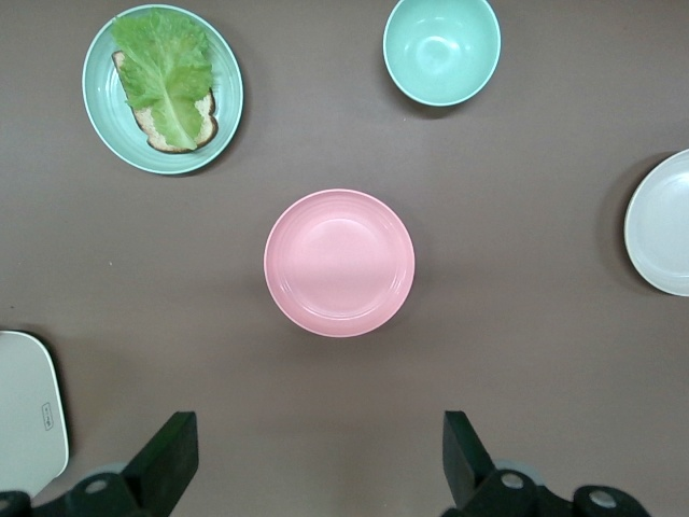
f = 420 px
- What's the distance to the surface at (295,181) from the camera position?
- The depth is 55.6 cm.
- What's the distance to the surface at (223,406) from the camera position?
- The depth is 61.3 cm.
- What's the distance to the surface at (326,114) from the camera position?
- The depth is 54.1 cm.
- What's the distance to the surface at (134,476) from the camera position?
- The depth is 11.3 cm.
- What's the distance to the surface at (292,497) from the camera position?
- The depth is 63.8 cm.
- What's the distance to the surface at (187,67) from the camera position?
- The depth is 50.6 cm.
